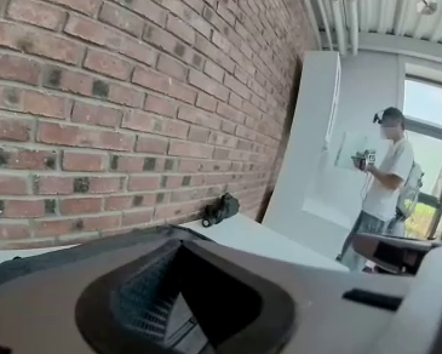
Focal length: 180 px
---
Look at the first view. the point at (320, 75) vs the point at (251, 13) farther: point at (320, 75)
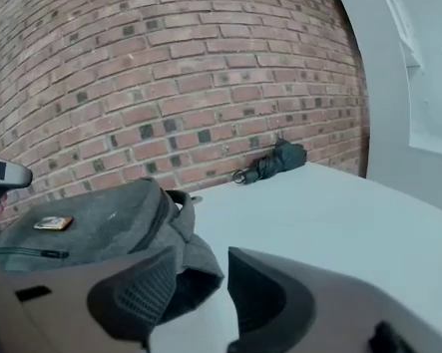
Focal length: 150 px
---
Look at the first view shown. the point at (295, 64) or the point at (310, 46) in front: point at (295, 64)
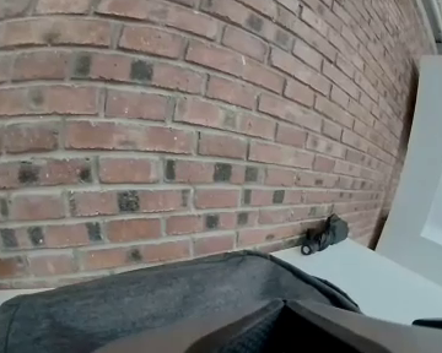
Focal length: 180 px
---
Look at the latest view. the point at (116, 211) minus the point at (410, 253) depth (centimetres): -30.3
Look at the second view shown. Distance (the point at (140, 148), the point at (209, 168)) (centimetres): 24.1
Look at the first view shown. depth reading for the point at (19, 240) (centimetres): 26.1
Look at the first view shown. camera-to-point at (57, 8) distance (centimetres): 16.8
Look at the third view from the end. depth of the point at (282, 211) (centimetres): 140.9
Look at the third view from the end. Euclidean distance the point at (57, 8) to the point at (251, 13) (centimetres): 79.2
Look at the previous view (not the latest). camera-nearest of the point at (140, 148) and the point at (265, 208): point at (265, 208)
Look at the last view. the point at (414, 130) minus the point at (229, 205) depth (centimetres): 27.3
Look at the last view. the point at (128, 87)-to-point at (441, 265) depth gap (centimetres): 14.8
